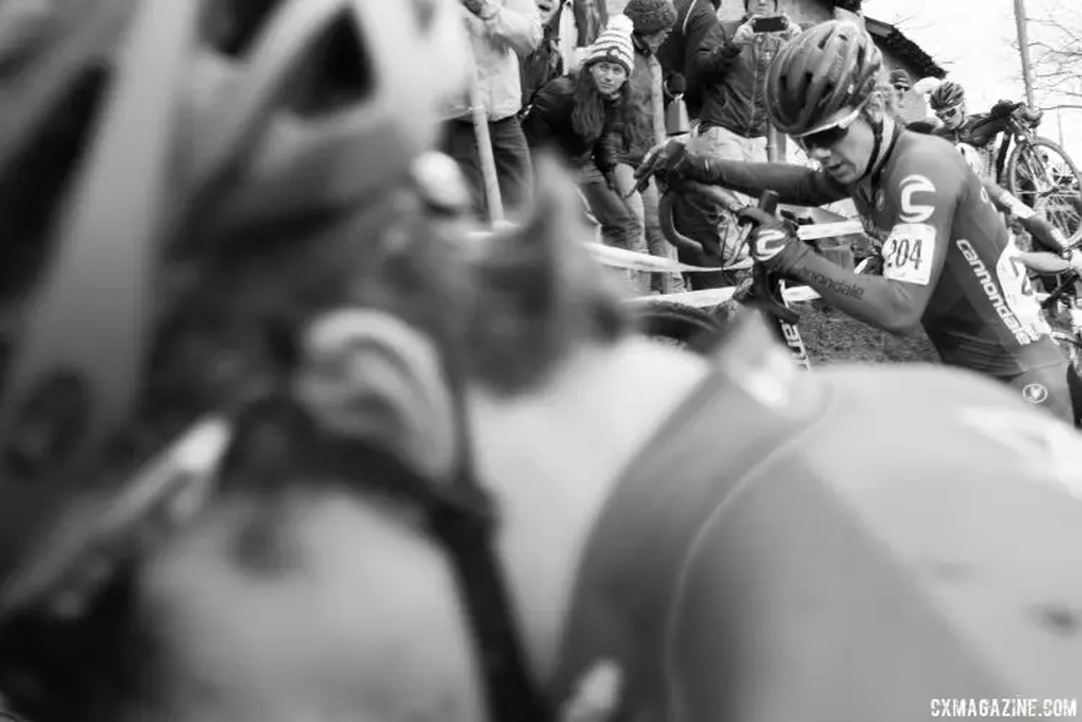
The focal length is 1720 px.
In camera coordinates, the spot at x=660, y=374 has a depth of 1971 mm.
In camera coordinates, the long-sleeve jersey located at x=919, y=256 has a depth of 3554 mm.
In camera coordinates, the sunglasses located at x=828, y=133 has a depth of 3643 mm.
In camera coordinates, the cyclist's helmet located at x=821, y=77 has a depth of 3695 mm.
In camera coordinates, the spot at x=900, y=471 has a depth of 1900 mm.
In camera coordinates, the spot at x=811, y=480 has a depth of 1893 mm.
